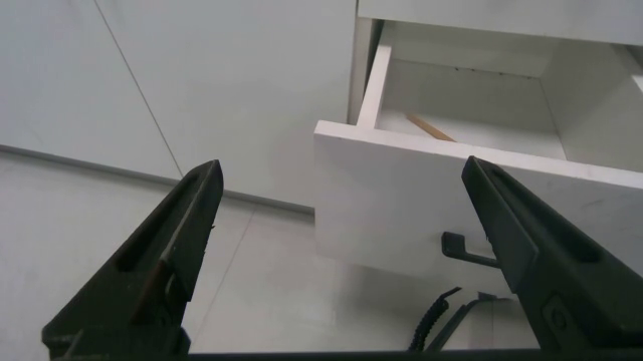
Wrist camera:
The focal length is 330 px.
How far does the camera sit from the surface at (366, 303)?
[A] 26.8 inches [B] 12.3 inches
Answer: A
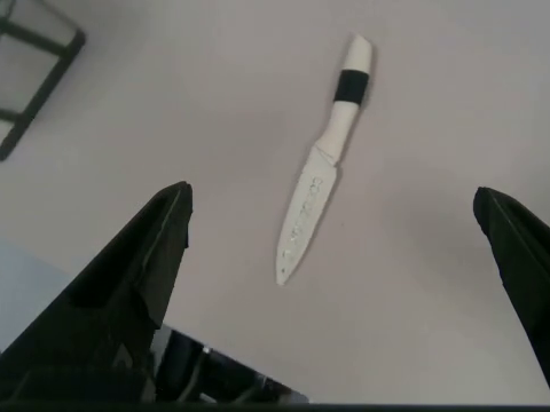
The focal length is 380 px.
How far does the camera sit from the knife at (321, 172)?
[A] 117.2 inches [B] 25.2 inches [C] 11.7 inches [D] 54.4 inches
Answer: C
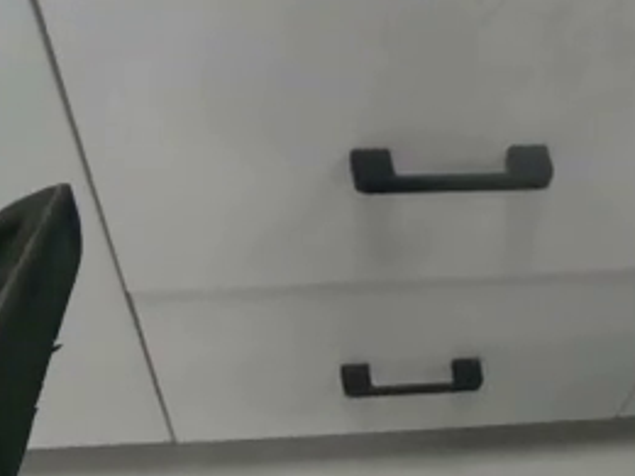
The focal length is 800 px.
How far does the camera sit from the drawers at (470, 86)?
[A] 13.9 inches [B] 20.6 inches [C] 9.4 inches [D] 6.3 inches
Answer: A
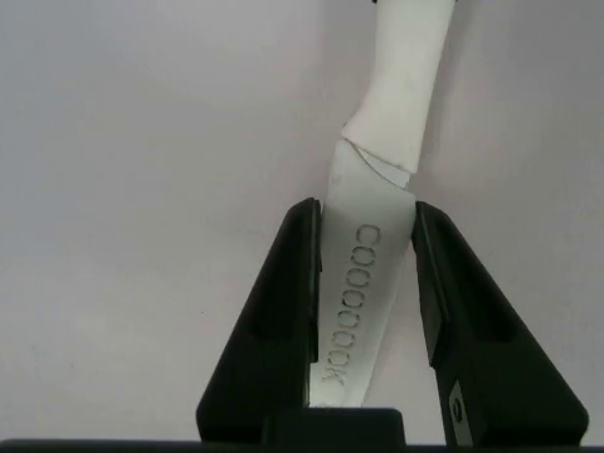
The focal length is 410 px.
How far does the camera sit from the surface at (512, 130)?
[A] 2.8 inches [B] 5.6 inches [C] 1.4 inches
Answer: B
